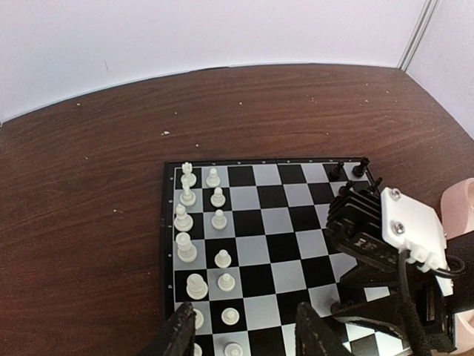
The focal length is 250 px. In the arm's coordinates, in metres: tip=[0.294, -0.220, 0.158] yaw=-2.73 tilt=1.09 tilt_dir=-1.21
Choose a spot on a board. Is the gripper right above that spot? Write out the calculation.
Board: pixel (285, 265)
Going straight down, the gripper lands at: (230, 334)
Error right in the picture ≈ 0.052 m
Error up in the picture ≈ 0.069 m
Picture right, in the arm's axes = (cos(yaw), sin(yaw)) = (cos(-2.73), sin(-2.73)) = (-0.916, -0.400)
Picture up, in the arm's axes = (-sin(yaw), cos(yaw)) = (0.400, -0.916)
Move = error right × picture right + error up × picture up = 0.052 × (-0.916, -0.400) + 0.069 × (0.400, -0.916) = (-0.020, -0.084) m
Target = tip + move = (0.294, -0.220) + (-0.020, -0.084) = (0.274, -0.304) m
Length of the move = √((-0.020)² + (-0.084)²) = 0.086 m
Lined up (within 0.02 m)? 0.086 ≥ 0.02, so no
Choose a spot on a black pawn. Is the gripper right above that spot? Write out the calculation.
Black pawn: pixel (359, 170)
Going straight down, the gripper lands at: (230, 334)
Error right in the picture ≈ 0.166 m
Error up in the picture ≈ 0.197 m
Picture right, in the arm's axes = (cos(yaw), sin(yaw)) = (cos(-2.73), sin(-2.73)) = (-0.916, -0.400)
Picture up, in the arm's axes = (-sin(yaw), cos(yaw)) = (0.400, -0.916)
Move = error right × picture right + error up × picture up = 0.166 × (-0.916, -0.400) + 0.197 × (0.400, -0.916) = (-0.073, -0.247) m
Target = tip + move = (0.294, -0.220) + (-0.073, -0.247) = (0.221, -0.467) m
Length of the move = √((-0.073)² + (-0.247)²) = 0.258 m
Lined up (within 0.02 m)? 0.258 ≥ 0.02, so no
